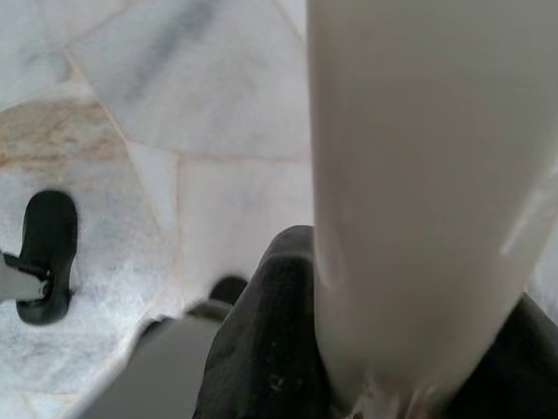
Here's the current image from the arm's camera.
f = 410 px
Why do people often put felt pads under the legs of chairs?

The pads help keep the chair legs from scratching the floor.

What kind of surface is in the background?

It is a pale, marble-like floor made of irregularly shaped pieces.

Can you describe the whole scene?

A smooth, off-white object fills much of the right side, with black gripper fingers around its lower end. Behind it is a pale stone floor with grey and brownish markings. On the left are a dark rounded piece joined to a grey bar and, lower down, another blurry grey shape.

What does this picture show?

It shows a close view of a smooth, whitish object between dark gripper fingers, with a stone floor behind it.

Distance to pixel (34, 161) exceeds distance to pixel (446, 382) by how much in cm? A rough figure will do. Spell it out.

fifty-six centimetres

